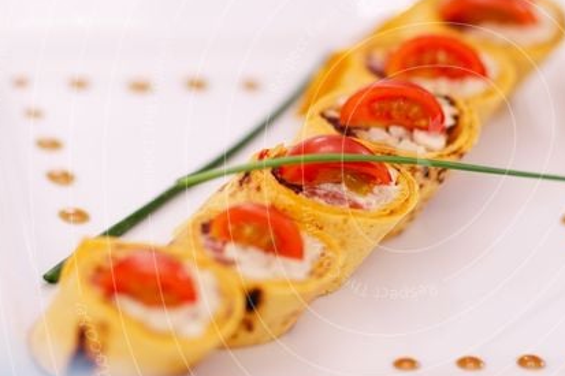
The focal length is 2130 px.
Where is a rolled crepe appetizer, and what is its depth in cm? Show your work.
Location: (330, 194)
Edge pixels: (226, 183), (415, 208)
Apparent size = sqrt((415 - 226)^2 + (208 - 183)^2) = 191 px
Actual size: about 5.0 cm
Depth = focal length * actual size / apparent size = 2130 * 5.0 / 191 = 55.8 cm
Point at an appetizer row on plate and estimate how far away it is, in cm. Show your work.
Location: (297, 198)
Edge pixels: (51, 371), (552, 2)
Apparent size = sqrt((552 - 51)^2 + (371 - 2)^2) = 622 px
Actual size: about 16.2 cm
Depth = focal length * actual size / apparent size = 2130 * 16.2 / 622 = 55.5 cm
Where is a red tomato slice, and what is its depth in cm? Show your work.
Location: (333, 167)
Edge pixels: (277, 167), (389, 170)
Apparent size = sqrt((389 - 277)^2 + (170 - 167)^2) = 112 px
Actual size: about 2.9 cm
Depth = focal length * actual size / apparent size = 2130 * 2.9 / 112 = 55.2 cm
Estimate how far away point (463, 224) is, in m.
0.593
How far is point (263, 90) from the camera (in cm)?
62.1
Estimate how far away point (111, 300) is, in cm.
52.8
